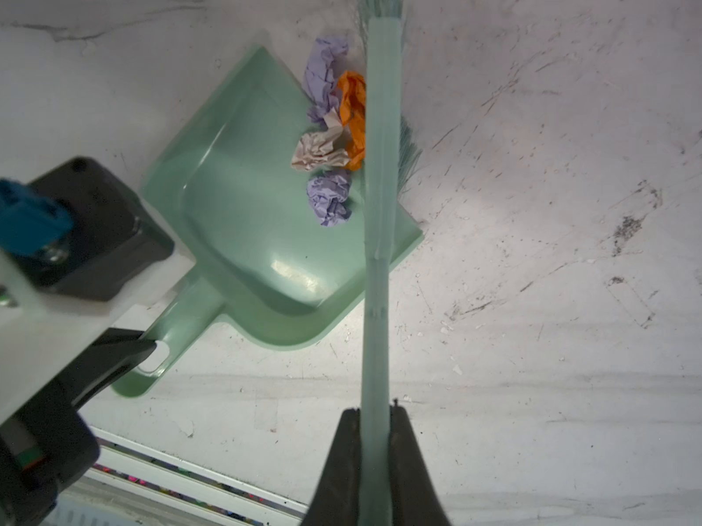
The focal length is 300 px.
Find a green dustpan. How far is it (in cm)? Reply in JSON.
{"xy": [275, 278], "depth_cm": 21.4}
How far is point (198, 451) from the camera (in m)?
0.26
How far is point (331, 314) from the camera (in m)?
0.22
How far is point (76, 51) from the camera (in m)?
0.18
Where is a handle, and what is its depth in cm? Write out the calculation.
Location: (193, 311)
Edges: (151, 327), (184, 351)
Size in the image = √((184 - 151)² + (351 - 327)²) = 41 px
True size ≈ 2.5 cm
Depth = focal length · true size / size in the image = 300 · 2.5 / 41 = 18.3 cm
